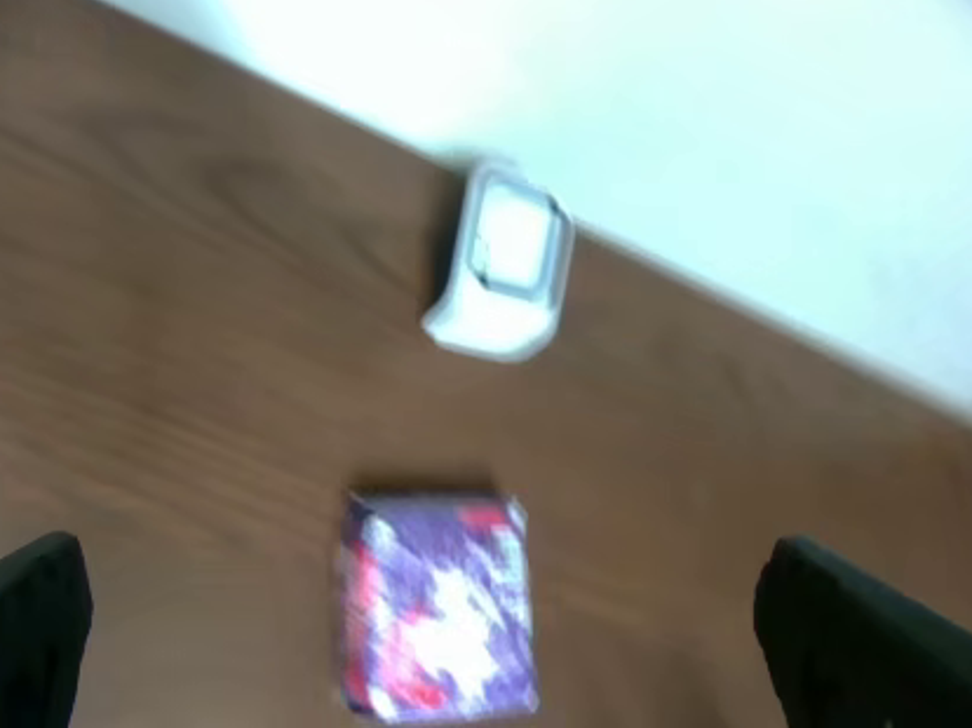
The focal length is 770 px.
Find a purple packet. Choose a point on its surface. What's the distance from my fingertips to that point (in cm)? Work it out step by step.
Where the fingertips would meet: at (414, 577), depth: about 9.5 cm
Purple packet: at (440, 665), depth: about 46.0 cm
Forward = object depth - fingertip depth = 46.0 - 9.5 = 36.5 cm
Right of the fingertips: about 1.2 cm
Down from the fingertips: about 18.3 cm
Distance = sqrt(forward^2 + right^2 + down^2) = sqrt(36.5^2 + 1.2^2 + 18.3^2) = 40.8 cm
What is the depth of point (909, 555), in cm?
82.1
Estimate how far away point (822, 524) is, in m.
0.77
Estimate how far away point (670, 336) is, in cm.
74.9
